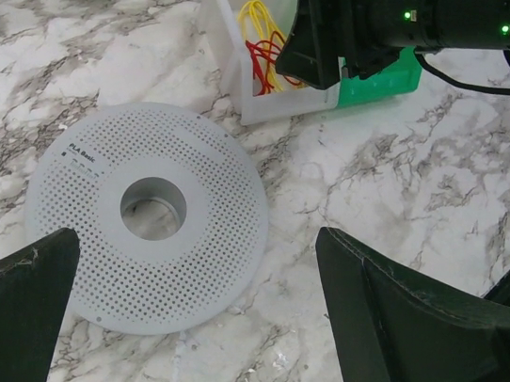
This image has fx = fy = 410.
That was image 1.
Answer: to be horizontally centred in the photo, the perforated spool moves right.
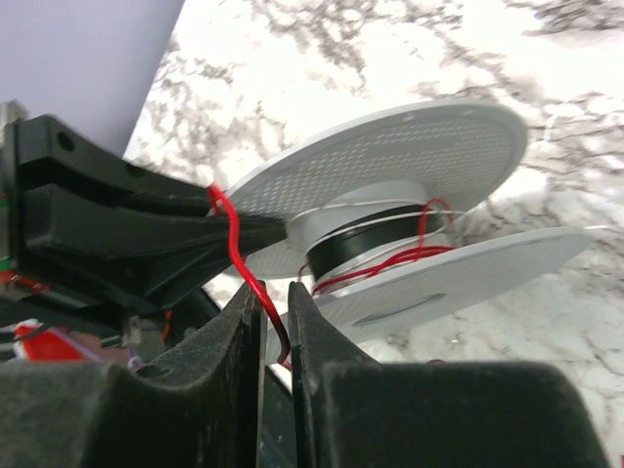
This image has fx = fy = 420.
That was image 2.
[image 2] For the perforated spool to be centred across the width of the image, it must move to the left.
